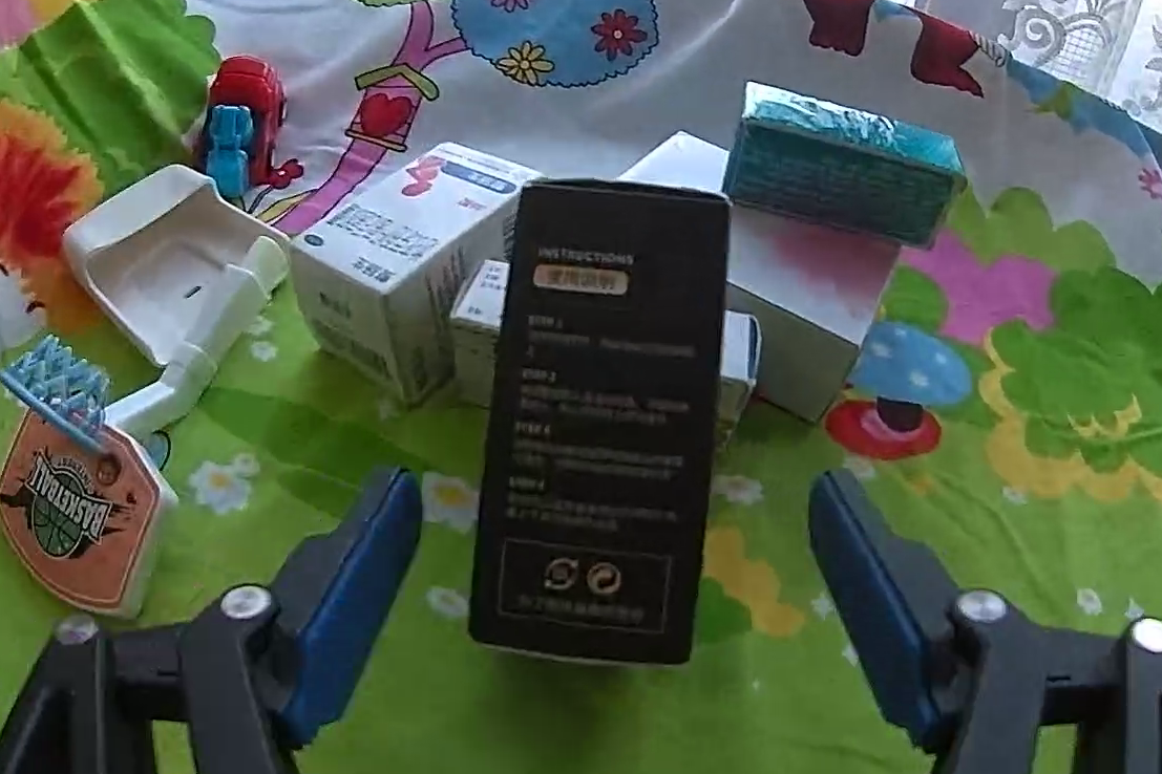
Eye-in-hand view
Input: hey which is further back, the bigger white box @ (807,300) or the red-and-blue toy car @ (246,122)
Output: red-and-blue toy car
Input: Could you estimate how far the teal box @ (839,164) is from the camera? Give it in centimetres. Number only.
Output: 16.7
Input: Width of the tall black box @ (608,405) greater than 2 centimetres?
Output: Yes.
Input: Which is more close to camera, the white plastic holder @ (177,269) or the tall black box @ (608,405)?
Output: tall black box
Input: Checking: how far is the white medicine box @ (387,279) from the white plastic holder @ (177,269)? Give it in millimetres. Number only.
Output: 113
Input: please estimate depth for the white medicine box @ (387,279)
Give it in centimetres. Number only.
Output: 14.4
